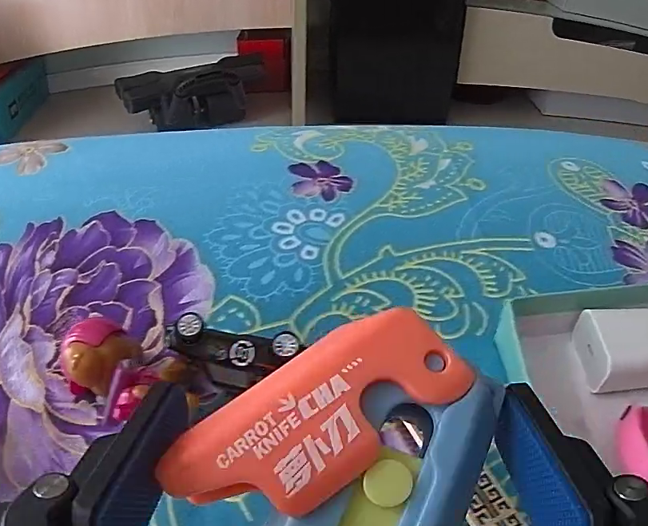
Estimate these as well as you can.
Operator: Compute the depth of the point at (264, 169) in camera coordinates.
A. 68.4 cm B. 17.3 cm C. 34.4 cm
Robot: C
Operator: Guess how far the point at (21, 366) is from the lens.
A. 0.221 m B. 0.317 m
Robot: A
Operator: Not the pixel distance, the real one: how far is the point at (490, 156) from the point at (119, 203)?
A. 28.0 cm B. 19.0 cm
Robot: A
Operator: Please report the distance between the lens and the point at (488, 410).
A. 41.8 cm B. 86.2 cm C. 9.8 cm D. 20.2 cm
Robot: C
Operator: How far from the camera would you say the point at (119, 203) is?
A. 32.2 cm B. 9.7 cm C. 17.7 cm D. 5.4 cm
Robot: A
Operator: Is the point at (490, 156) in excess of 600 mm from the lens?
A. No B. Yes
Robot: A
